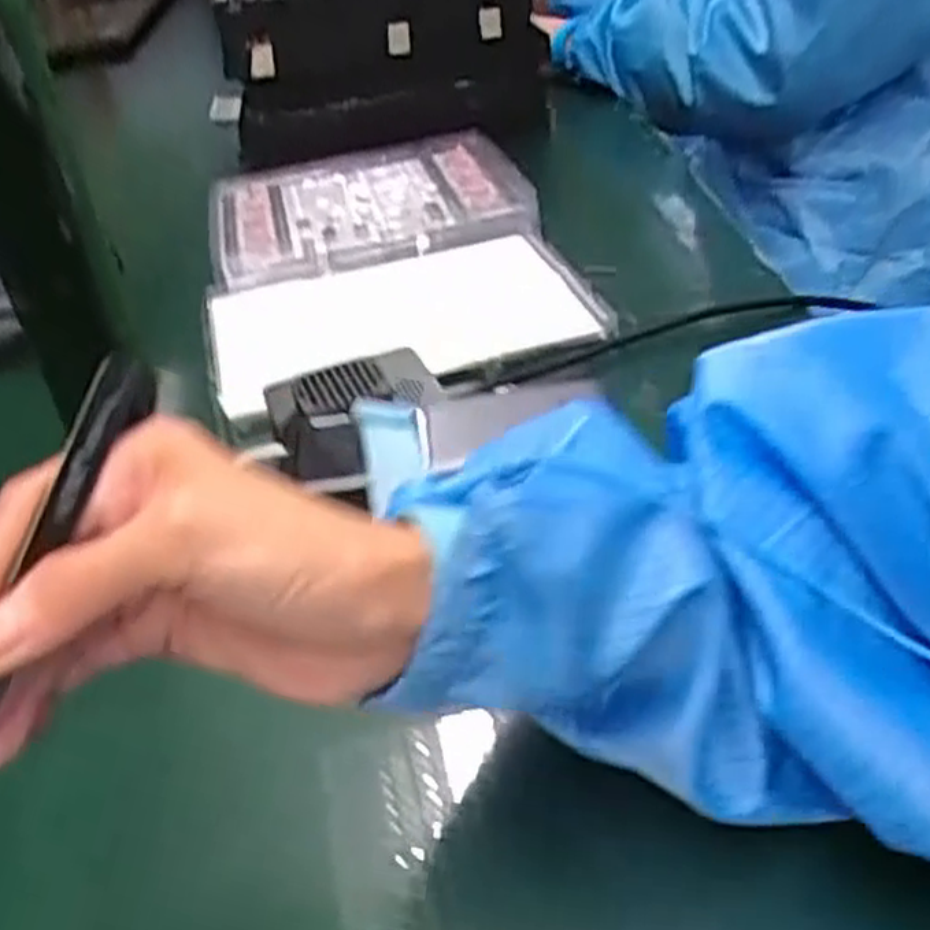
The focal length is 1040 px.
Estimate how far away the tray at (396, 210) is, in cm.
73.2
